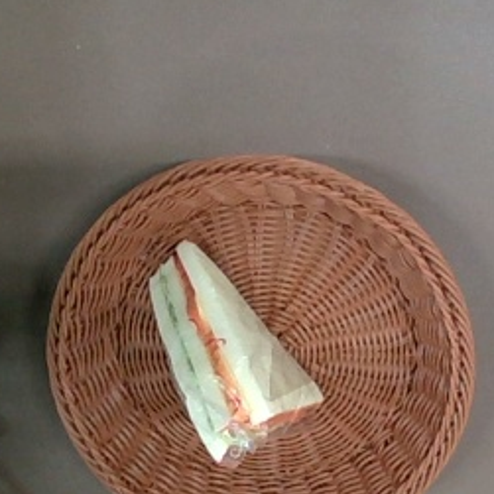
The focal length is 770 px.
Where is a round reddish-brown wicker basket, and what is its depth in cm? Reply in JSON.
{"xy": [331, 264], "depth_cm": 53.8}
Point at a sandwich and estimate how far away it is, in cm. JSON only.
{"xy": [245, 388], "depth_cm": 45.9}
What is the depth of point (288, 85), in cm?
52.2
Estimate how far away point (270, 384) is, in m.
0.478
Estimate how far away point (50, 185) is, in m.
0.549
